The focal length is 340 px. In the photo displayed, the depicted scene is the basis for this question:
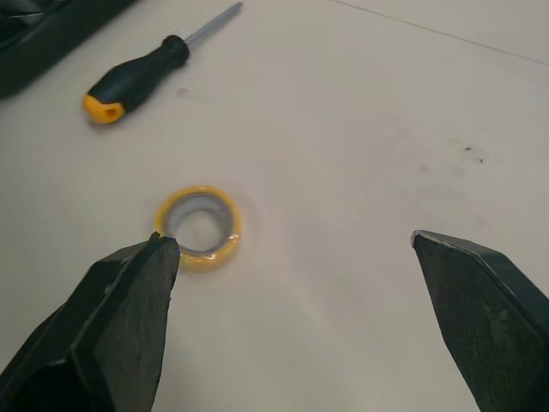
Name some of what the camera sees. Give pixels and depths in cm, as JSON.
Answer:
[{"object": "tape roll", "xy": [199, 227], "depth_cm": 17.0}, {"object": "screwdriver", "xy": [138, 76], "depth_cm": 20.4}]

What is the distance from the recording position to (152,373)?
2.96 inches

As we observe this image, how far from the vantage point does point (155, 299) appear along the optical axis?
80 mm

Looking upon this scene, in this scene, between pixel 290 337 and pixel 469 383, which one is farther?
pixel 290 337

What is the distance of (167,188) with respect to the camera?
0.589 ft

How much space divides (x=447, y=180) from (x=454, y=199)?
1.2 cm

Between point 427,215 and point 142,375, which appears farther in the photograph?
point 427,215

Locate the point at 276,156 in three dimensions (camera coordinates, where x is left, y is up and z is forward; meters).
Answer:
(0.000, 0.029, 0.191)

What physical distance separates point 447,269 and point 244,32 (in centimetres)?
21.8

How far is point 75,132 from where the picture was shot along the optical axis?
192mm

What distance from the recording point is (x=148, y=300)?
7.6cm

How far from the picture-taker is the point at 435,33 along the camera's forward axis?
241 millimetres

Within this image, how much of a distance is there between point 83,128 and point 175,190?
0.231 feet

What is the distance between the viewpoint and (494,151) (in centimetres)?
20.1

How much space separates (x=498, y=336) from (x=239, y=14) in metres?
0.256

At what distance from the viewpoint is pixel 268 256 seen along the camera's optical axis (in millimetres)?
166

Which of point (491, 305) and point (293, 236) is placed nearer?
point (491, 305)

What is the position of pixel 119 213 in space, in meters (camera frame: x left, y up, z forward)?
(0.080, -0.003, 0.172)
